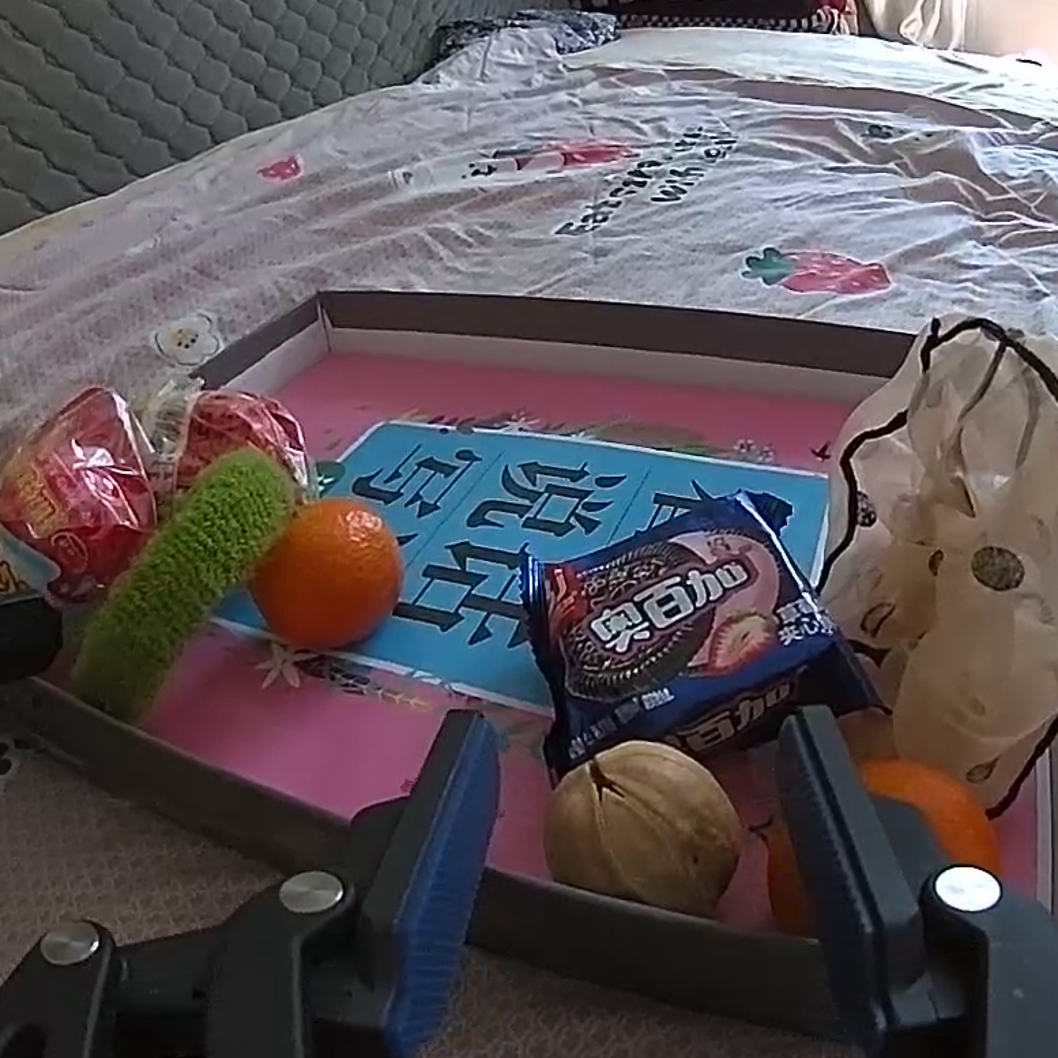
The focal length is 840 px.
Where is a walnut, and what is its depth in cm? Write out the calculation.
Pixel: (642, 843)
Edges: (547, 798), (744, 848)
Span in pixels = sqrt((744 - 547)**2 + (848 - 798)**2) = 203 px
Physical span ~ 3.3 cm
Distance = focal length * physical span / span in pixels = 840 * 3.3 / 203 = 13.7 cm
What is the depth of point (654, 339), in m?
0.312
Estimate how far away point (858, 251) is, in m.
0.437
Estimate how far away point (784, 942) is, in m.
0.107
